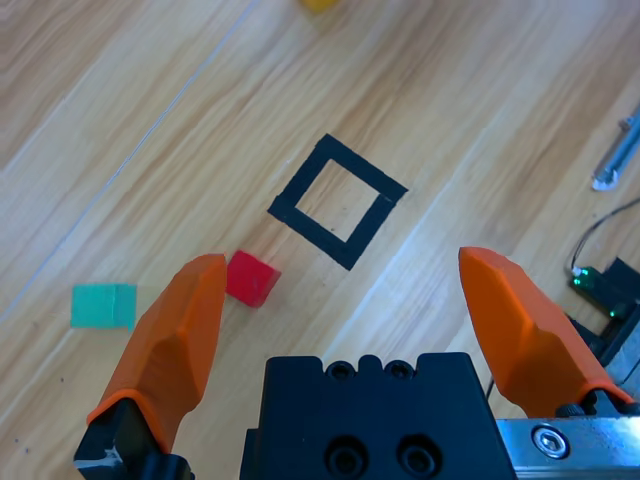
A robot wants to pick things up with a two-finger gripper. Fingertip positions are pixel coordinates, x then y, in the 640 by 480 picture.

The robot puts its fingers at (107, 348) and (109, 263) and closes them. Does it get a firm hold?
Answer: Yes

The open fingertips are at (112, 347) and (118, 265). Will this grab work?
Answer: Yes

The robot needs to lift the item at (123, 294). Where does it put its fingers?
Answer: [[82, 340], [141, 270]]

